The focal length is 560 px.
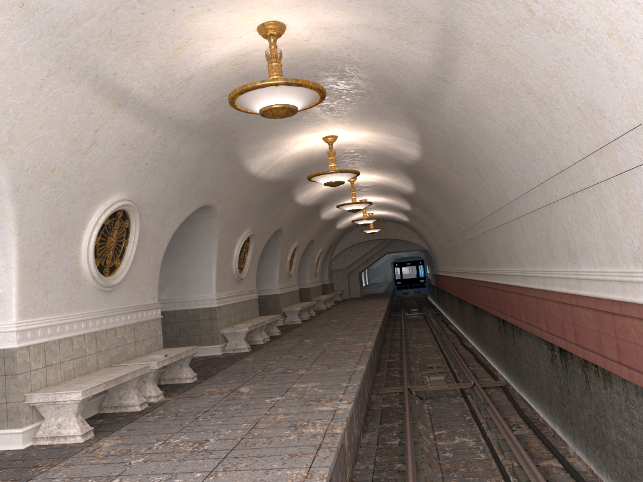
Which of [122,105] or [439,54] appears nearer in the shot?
[439,54]

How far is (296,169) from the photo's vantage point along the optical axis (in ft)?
40.5

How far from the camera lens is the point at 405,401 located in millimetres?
9239

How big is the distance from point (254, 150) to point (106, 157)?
3.68 meters

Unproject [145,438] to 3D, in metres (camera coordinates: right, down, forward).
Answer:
(-1.70, 1.90, 5.36)

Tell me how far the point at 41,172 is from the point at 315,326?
36.1 ft

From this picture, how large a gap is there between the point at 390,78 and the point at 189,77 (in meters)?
2.45

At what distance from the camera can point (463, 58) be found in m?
5.33

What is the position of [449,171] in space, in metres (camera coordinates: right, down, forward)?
(2.34, -1.27, 10.20)

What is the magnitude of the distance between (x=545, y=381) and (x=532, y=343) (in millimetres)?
713

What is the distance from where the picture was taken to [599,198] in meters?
4.68

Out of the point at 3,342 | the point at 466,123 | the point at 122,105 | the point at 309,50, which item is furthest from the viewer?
the point at 466,123

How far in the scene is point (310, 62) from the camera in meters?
6.79

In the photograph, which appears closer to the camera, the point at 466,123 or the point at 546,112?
the point at 546,112

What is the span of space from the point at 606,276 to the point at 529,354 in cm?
438

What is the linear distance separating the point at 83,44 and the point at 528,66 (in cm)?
375

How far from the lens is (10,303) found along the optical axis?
5500 millimetres

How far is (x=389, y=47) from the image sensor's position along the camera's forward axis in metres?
5.97

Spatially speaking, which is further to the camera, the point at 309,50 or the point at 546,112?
the point at 309,50

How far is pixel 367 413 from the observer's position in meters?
9.56

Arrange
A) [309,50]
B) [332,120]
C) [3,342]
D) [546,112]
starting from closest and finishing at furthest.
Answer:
[546,112] → [3,342] → [309,50] → [332,120]

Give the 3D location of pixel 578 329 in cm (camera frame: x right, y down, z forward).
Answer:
(273, 95, 592)

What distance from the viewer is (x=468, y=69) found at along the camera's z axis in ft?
18.1
